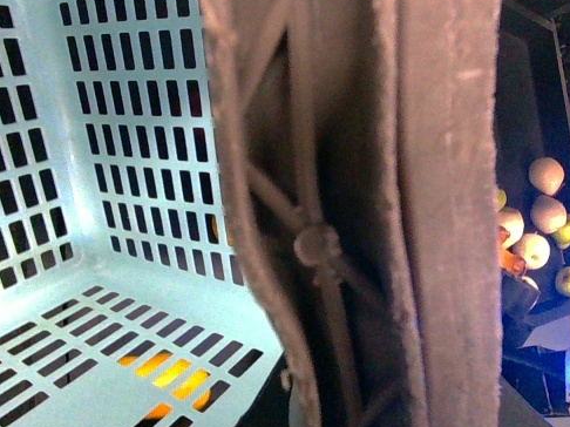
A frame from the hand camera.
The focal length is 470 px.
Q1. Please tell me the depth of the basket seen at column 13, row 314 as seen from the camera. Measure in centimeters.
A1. 31.4

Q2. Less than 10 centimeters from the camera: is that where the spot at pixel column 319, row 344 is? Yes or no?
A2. yes

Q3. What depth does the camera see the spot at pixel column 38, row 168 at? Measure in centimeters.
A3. 31.6

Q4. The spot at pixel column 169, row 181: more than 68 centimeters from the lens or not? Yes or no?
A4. no

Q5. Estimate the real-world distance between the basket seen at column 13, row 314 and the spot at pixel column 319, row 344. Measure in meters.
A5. 0.299

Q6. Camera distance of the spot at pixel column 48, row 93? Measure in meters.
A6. 0.312

